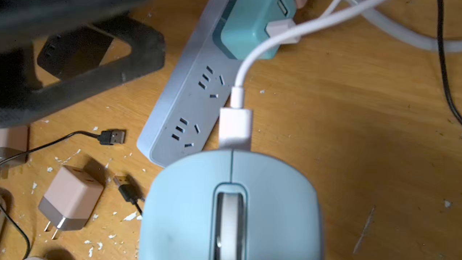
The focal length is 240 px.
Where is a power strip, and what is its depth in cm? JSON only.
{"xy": [186, 95], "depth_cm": 18.0}
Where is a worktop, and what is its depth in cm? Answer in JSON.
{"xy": [394, 162], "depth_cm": 16.4}
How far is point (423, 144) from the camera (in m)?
0.161
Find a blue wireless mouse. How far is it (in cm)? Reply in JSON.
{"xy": [230, 257], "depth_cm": 6.6}
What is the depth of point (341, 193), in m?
0.171
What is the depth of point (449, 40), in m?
0.168
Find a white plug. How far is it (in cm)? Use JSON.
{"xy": [236, 126], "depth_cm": 9.0}
